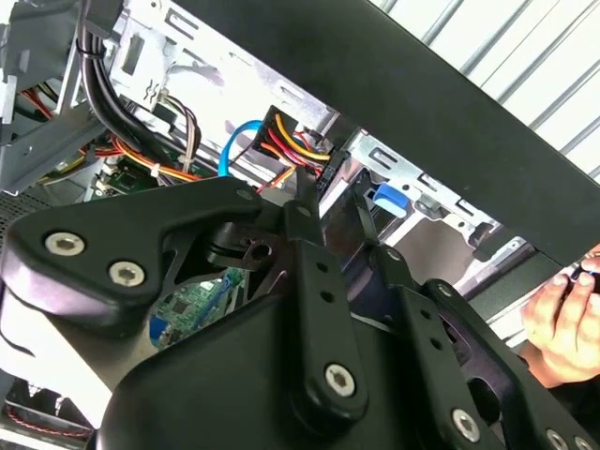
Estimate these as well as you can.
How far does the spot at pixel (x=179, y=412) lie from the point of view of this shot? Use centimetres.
5.6
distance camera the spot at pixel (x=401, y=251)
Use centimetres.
30.0
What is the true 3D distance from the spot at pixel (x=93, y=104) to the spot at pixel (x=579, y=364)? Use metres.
0.484
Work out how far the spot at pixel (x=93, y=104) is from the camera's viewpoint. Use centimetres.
19.1
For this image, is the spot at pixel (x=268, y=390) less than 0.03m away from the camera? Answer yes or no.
no
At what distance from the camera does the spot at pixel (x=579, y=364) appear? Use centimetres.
37.8
